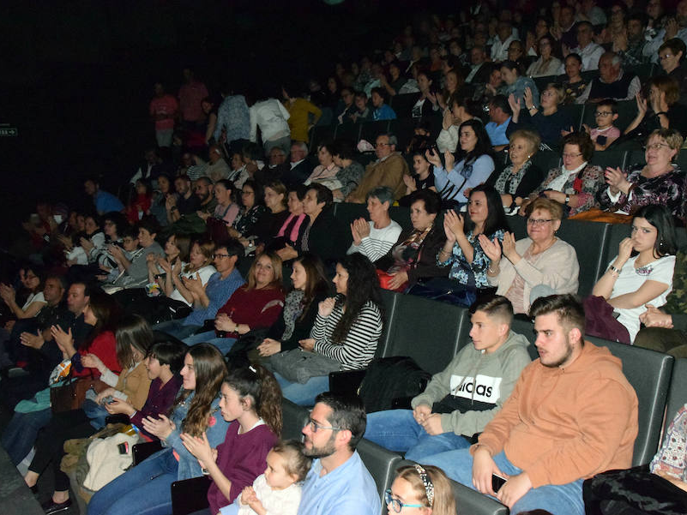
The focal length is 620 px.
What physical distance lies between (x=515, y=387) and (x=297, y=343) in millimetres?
1516

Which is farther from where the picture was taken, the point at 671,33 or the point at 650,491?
the point at 671,33

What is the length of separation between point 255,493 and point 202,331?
2146 mm

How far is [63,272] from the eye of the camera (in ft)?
21.9

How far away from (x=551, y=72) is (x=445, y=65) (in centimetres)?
107

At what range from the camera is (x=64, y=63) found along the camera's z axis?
933 cm

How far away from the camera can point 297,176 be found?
6170 mm

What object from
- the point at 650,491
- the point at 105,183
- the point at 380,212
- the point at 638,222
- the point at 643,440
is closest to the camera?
the point at 650,491

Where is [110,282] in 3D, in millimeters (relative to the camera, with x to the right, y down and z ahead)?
(-2227, 237, 5917)

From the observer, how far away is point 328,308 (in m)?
3.37

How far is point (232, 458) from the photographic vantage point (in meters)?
2.49

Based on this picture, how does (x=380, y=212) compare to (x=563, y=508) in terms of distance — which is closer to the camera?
(x=563, y=508)

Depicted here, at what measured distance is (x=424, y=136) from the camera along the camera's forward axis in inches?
211

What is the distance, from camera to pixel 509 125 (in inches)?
190

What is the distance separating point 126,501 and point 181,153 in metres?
6.50

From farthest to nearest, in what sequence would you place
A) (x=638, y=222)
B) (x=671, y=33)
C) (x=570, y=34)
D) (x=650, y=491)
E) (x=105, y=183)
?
1. (x=105, y=183)
2. (x=570, y=34)
3. (x=671, y=33)
4. (x=638, y=222)
5. (x=650, y=491)

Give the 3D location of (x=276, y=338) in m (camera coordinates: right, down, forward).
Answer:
(-0.40, 0.49, 3.73)

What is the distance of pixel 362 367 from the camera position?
3.15 meters

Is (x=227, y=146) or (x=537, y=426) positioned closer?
(x=537, y=426)

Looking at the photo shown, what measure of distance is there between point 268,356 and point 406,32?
680 cm

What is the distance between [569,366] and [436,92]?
4.56m

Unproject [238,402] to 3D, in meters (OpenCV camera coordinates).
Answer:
(-0.42, 0.58, 2.48)

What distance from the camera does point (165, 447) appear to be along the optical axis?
119 inches
